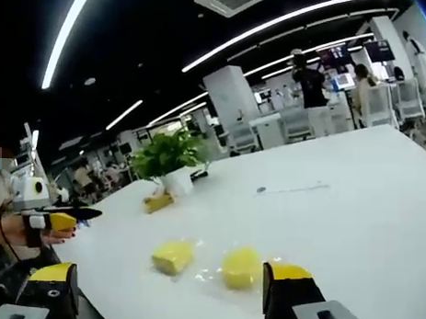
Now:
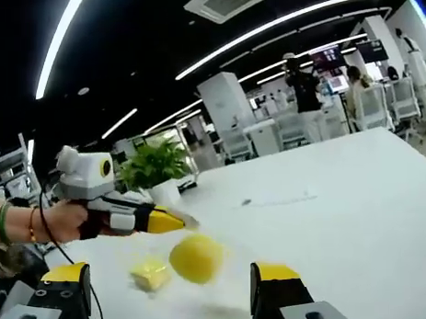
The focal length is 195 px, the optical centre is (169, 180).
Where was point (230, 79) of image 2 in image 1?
[236, 73]
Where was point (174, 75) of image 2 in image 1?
[180, 68]
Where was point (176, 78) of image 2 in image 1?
[182, 70]
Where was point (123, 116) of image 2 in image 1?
[128, 107]
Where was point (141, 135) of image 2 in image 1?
[145, 127]
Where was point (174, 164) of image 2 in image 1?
[187, 152]
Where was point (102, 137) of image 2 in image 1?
[106, 128]
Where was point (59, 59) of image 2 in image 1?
[65, 51]
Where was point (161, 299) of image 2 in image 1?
[183, 282]
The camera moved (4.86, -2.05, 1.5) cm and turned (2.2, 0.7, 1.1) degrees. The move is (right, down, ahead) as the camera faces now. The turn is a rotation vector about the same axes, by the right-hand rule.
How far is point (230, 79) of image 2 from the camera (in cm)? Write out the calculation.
Same point in image 1: (236, 73)
Lens distortion: too large to triangulate
Depth by eye ≈ 522.3 cm
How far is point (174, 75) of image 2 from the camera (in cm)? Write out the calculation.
Same point in image 1: (180, 68)
Lens distortion: too large to triangulate
Depth by eye ≈ 425.5 cm
